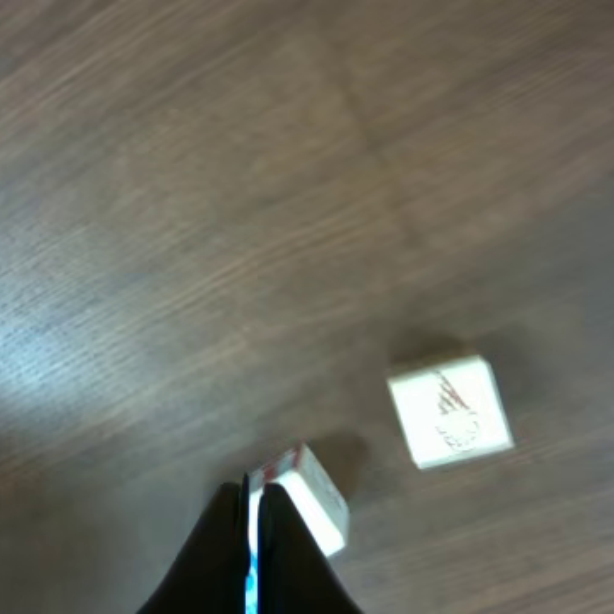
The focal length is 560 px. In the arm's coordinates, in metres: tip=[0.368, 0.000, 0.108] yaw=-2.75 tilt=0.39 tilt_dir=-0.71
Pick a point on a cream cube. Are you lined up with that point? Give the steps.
Cream cube: pixel (446, 394)
Where the gripper would land: (310, 373)
Offset right in the picture ≈ 0.045 m
Offset up in the picture ≈ 0.002 m
Picture right, in the arm's axes = (cos(yaw), sin(yaw)) = (cos(-2.75), sin(-2.75)) = (-0.924, -0.382)
Picture up, in the arm's axes = (-sin(yaw), cos(yaw)) = (0.382, -0.924)
Move = offset right × picture right + offset up × picture up = 0.045 × (-0.924, -0.382) + 0.002 × (0.382, -0.924) = (-0.041, -0.019) m
Goal = tip + move = (0.368, 0.000) + (-0.041, -0.019) = (0.327, -0.019) m
Length of the move = √((-0.041)² + (-0.019)²) = 0.045 m
Lined up (within 0.02 m)? 0.045 ≥ 0.02, so no
